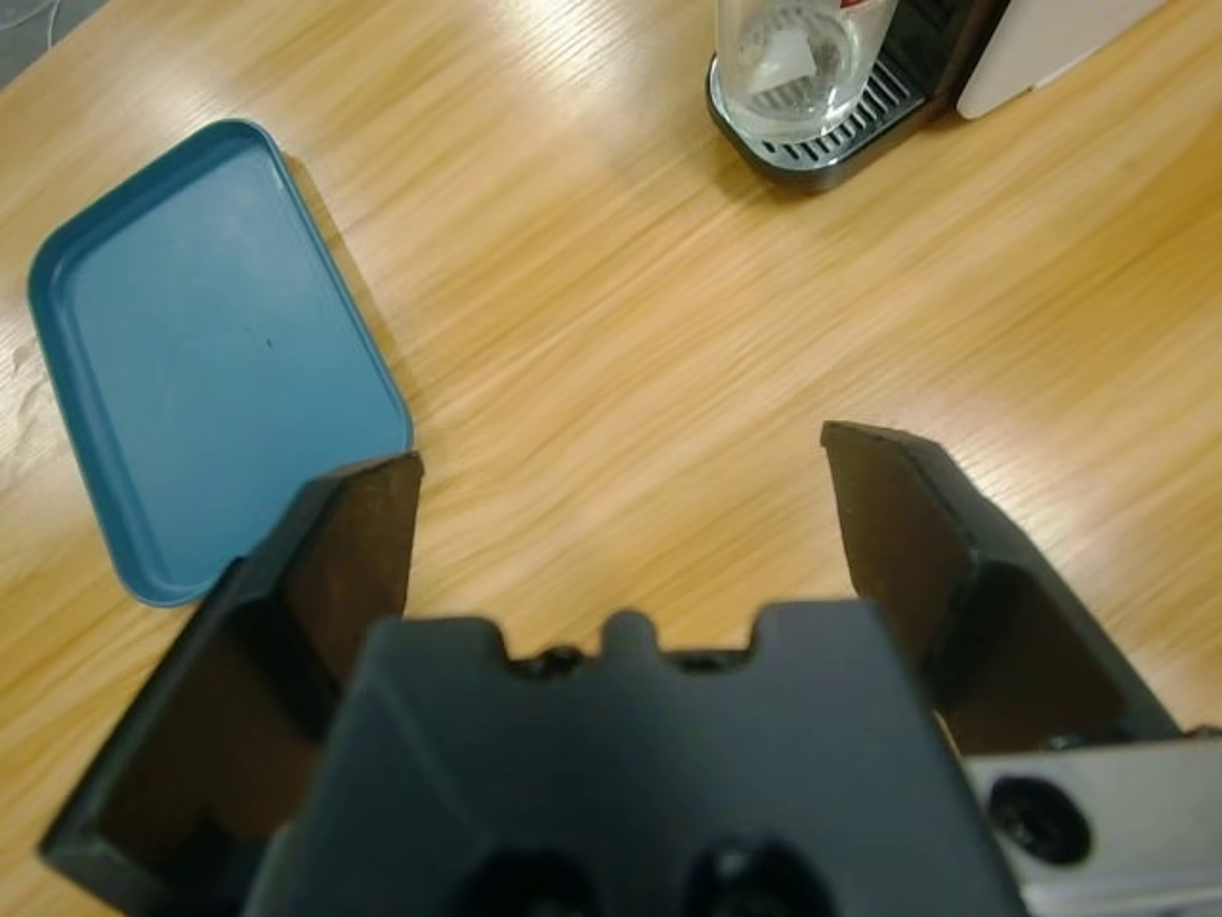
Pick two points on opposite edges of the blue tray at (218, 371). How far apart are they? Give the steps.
Physical size ~ 17.2 cm
Edge pixels: (69, 427), (347, 289)
Size in pixels = sqrt((347 - 69)**2 + (427 - 289)**2) = 310 px
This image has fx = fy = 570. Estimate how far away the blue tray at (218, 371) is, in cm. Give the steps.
Distance = focal length * physical size / size in pixels = 570 * 17.2 / 310 = 31.6 cm
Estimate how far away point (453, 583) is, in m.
0.27
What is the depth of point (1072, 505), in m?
0.24
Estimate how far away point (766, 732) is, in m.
0.05
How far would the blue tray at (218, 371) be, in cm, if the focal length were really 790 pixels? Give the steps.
Distance = focal length * physical size / size in pixels = 790 * 17.2 / 310 = 43.8 cm
